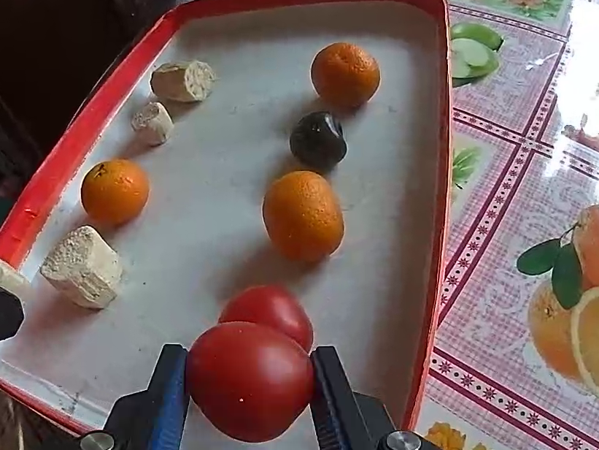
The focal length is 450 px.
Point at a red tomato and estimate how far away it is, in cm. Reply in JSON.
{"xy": [248, 377], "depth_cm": 10.3}
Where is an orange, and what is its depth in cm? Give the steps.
Position in the image: (300, 209)
Edges: (285, 174), (319, 260)
Size in pixels = sqrt((319 - 285)^2 + (260 - 174)^2) = 92 px
True size ≈ 3.5 cm
Distance from the camera = focal length * true size / size in pixels = 450 * 3.5 / 92 = 17.1 cm
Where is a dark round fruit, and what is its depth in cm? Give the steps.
Position in the image: (317, 136)
Edges: (299, 121), (339, 161)
Size in pixels = sqrt((339 - 299)^2 + (161 - 121)^2) = 57 px
True size ≈ 2.6 cm
Distance from the camera = focal length * true size / size in pixels = 450 * 2.6 / 57 = 20.5 cm
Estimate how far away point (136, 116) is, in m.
0.256
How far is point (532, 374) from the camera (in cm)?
12.8
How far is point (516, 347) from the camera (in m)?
0.135
